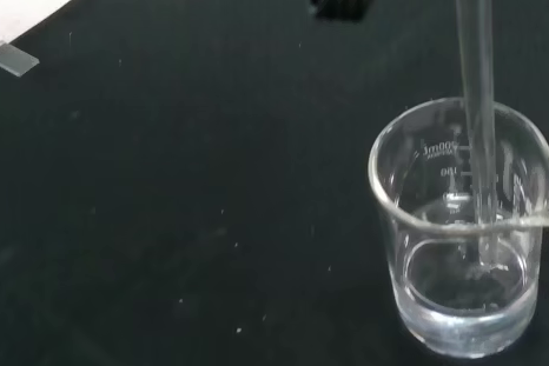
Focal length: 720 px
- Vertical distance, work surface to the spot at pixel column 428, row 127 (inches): 3.4
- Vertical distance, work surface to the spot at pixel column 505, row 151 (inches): 3.1
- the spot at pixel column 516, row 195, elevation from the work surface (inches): 2.3
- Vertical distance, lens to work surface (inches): 11.9
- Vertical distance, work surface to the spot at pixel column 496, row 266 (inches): 1.7
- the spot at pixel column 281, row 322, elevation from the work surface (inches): 0.0
